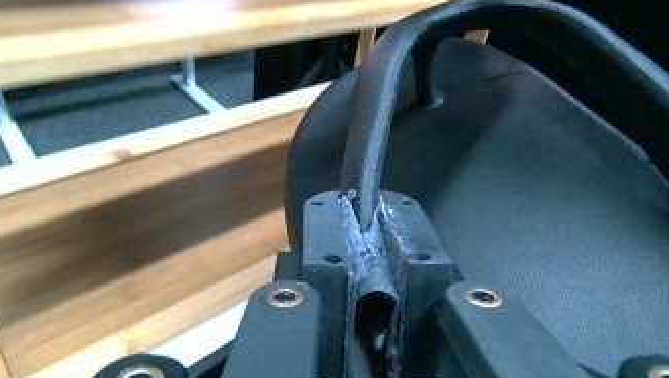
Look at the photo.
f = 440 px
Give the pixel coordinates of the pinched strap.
(375, 147)

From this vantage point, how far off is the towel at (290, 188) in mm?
can't see any towel

